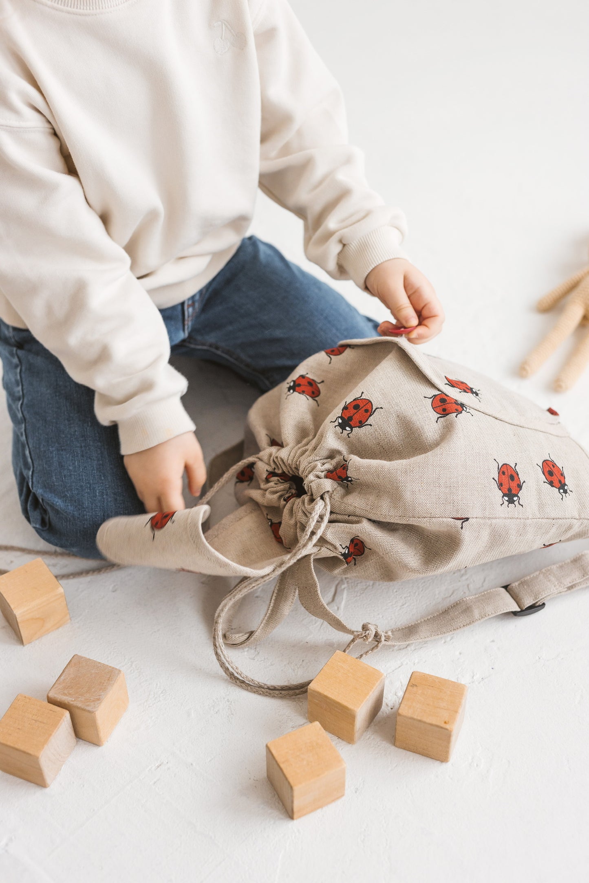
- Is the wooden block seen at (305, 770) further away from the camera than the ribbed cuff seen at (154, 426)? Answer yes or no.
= no
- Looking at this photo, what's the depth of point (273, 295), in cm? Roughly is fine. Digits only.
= 115
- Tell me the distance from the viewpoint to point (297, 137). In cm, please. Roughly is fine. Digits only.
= 108
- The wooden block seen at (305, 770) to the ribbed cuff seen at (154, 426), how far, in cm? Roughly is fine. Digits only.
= 31
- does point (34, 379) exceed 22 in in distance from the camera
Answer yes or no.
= yes
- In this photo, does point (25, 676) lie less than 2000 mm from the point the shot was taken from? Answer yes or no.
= yes
